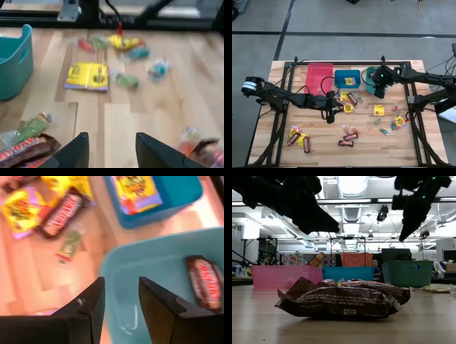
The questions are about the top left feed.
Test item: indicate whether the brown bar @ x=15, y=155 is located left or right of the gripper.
left

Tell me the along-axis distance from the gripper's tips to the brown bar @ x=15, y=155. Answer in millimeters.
97

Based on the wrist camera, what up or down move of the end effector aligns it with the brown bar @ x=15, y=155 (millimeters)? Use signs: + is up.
-77

